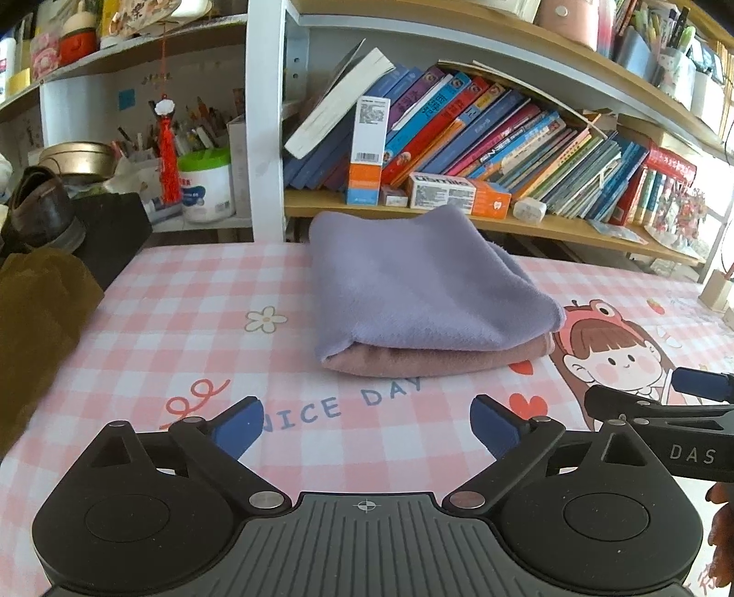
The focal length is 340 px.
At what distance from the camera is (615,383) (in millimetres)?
260

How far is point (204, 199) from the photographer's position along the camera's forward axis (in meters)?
0.42

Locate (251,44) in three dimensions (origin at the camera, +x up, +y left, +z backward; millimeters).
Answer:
(287, 124, -261)

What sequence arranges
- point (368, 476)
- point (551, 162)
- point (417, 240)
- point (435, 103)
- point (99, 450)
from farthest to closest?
point (551, 162) > point (435, 103) > point (417, 240) > point (368, 476) > point (99, 450)

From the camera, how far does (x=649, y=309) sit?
0.38 meters

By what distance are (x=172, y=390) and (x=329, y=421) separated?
0.396 ft

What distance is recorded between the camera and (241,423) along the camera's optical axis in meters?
0.11

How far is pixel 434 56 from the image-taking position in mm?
475

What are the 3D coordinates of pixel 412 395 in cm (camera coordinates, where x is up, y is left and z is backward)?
(-5.6, -3.2, -24.2)

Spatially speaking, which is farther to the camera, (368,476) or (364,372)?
(364,372)

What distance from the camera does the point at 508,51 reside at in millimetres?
372

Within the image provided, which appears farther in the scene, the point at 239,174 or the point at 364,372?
the point at 239,174

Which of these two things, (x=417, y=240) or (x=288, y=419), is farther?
(x=417, y=240)

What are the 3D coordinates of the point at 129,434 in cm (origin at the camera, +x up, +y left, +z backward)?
(-3.2, 6.6, -7.4)

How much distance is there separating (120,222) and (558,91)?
0.79 meters

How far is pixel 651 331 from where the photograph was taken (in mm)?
334

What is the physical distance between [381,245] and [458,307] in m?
0.11

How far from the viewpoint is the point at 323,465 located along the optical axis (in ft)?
0.63

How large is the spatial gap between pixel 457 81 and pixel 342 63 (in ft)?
0.52

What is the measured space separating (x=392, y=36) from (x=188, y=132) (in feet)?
1.28

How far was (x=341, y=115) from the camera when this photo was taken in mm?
328

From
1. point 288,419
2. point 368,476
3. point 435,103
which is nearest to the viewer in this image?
point 368,476

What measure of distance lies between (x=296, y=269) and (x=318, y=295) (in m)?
0.12
